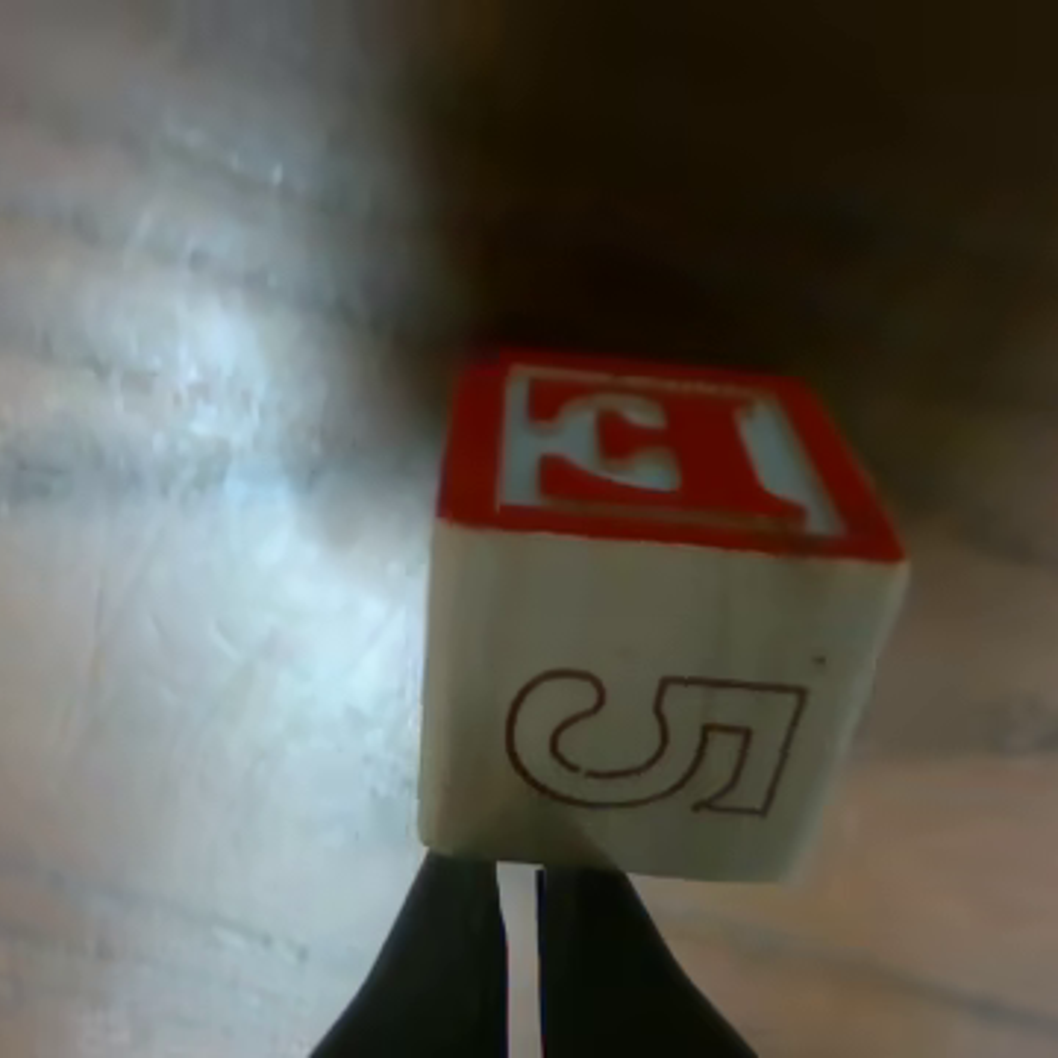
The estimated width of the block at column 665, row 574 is 3.0 cm.
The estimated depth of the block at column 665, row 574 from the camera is 6.1 cm.
